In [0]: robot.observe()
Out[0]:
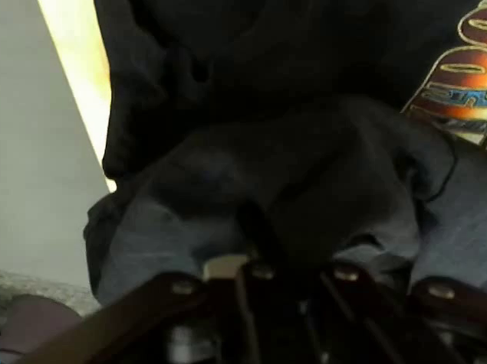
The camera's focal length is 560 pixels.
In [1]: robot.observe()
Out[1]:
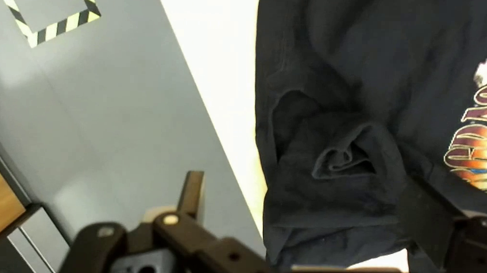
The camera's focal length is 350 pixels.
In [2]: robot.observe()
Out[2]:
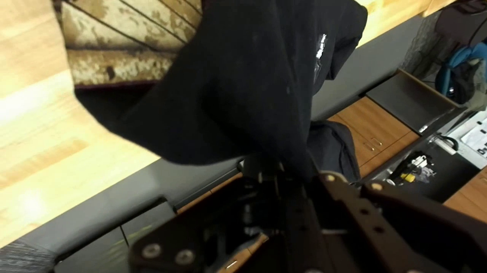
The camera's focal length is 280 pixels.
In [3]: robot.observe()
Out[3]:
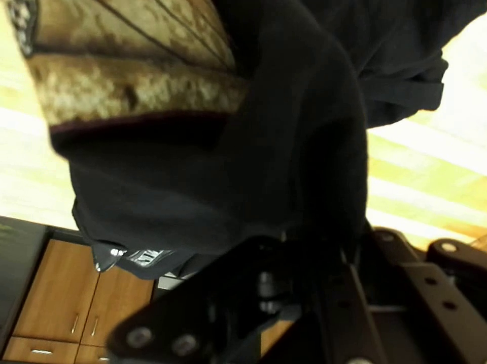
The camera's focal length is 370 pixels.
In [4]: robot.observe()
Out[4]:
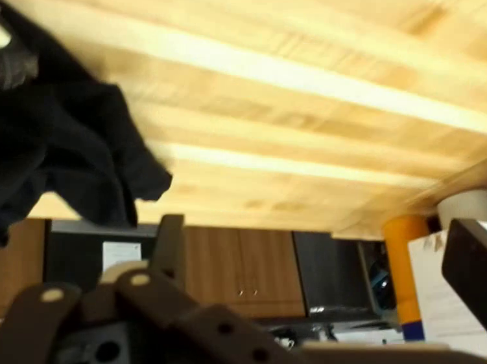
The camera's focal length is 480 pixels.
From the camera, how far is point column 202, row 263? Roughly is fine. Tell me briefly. 2.7 m.
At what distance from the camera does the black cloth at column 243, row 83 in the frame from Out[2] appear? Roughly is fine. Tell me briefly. It's about 0.1 m away.
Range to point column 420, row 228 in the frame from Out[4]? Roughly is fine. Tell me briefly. Its depth is about 0.7 m.
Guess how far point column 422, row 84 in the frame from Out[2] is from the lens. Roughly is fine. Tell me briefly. Maybe 2.7 m.
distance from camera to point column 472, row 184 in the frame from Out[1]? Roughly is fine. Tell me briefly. 0.3 m from the camera.
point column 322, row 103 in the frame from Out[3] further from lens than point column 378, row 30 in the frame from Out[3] no
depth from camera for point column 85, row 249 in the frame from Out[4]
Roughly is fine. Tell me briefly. That's 2.4 m.
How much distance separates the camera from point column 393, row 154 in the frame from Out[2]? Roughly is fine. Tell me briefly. Depth: 2.4 m.
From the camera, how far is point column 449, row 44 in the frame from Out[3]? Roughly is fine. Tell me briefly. It's about 0.3 m away.
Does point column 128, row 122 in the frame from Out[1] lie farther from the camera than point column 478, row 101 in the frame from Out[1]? yes
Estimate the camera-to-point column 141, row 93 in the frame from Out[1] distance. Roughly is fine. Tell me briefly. The camera is 1.6 m from point column 141, row 93 in the frame from Out[1].
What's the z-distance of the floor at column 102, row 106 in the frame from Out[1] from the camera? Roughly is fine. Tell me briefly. Its depth is about 1.7 m.
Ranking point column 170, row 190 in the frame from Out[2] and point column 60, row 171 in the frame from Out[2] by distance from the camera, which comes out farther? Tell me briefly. Point column 170, row 190 in the frame from Out[2] is farther.
